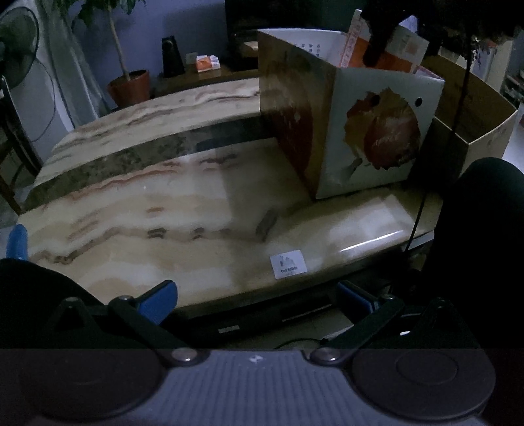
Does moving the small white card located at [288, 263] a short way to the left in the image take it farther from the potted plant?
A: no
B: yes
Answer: A
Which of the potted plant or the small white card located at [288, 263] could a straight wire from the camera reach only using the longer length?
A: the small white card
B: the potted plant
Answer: B
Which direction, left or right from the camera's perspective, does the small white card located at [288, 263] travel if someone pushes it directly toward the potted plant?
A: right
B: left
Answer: B
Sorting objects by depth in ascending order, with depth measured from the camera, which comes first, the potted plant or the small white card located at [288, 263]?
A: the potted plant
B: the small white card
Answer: B
